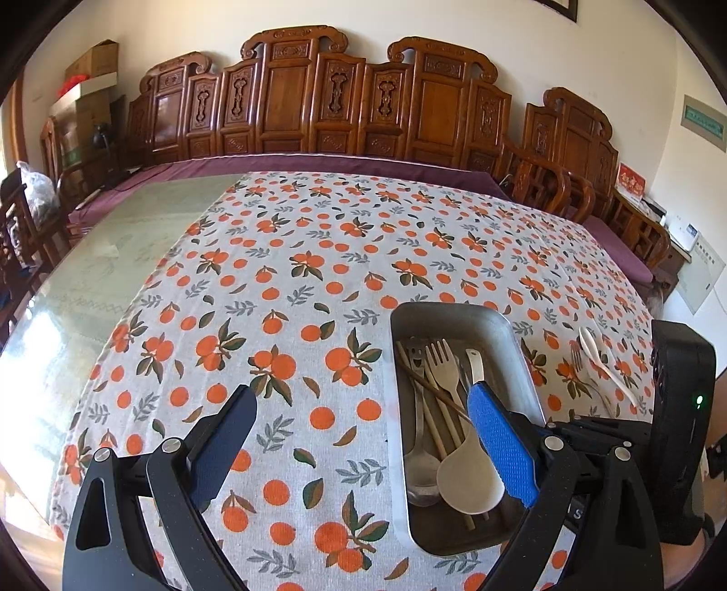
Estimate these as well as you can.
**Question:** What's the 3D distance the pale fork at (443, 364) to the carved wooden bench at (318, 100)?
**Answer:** 127.6cm

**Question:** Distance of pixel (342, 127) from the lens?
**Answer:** 106.6cm

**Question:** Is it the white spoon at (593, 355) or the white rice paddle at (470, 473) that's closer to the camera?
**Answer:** the white rice paddle

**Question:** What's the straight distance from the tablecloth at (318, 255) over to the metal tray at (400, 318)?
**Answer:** 17.8cm

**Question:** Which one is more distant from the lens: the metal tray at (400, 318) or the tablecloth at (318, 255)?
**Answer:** the tablecloth

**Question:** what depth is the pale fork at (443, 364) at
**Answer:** 25.6cm

